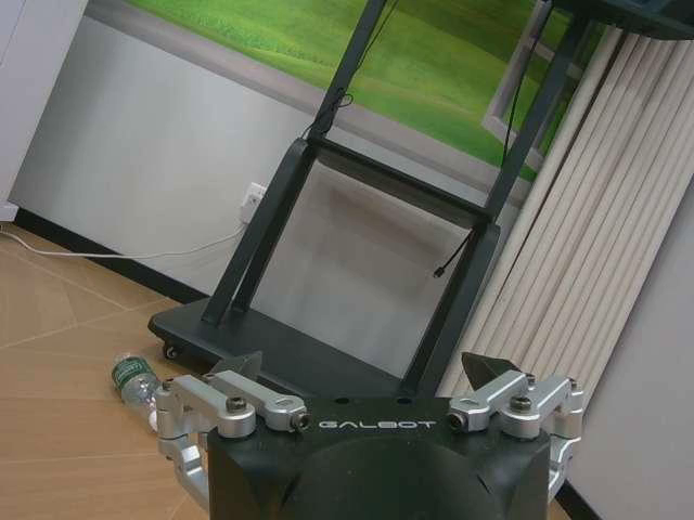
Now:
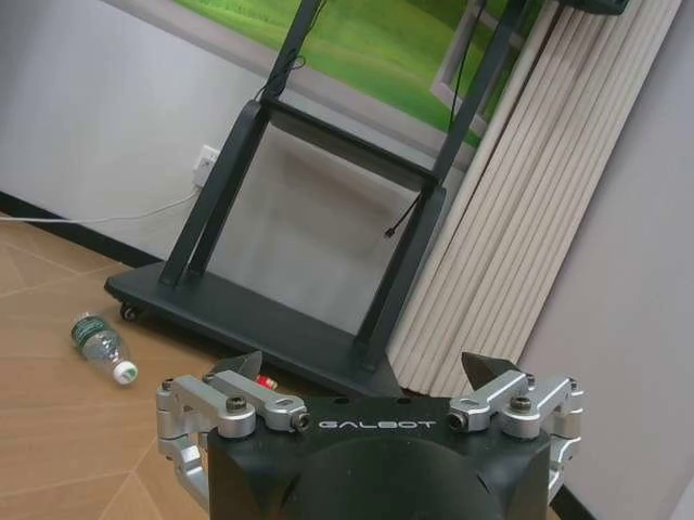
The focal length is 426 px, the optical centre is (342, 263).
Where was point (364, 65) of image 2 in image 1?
[413, 101]
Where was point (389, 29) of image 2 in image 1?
[439, 65]
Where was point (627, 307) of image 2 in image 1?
out of view
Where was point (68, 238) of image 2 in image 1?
[121, 273]
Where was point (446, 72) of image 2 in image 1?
[498, 105]
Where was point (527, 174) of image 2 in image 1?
[590, 210]
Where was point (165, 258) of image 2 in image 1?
[210, 294]
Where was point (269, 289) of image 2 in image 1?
[313, 328]
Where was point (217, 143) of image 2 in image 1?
[264, 180]
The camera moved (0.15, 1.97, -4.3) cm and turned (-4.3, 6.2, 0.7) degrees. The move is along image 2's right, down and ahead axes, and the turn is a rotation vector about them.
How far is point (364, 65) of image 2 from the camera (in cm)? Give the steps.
Same point in image 1: (413, 101)
Lens distortion: small
With the camera's turn undone = (413, 101) rotated by (4.3, -6.2, -0.7) degrees = (366, 65)
Disparity in x = 366 - 364 = 2 px, too small to triangulate
Depth by eye ≈ 128.4 cm
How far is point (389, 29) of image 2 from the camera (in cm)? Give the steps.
Same point in image 1: (439, 65)
Lens distortion: small
With the camera's turn undone = (439, 65) rotated by (4.3, -6.2, -0.7) degrees = (392, 28)
Disparity in x = 392 - 389 = 3 px, too small to triangulate
Depth by eye ≈ 127.6 cm
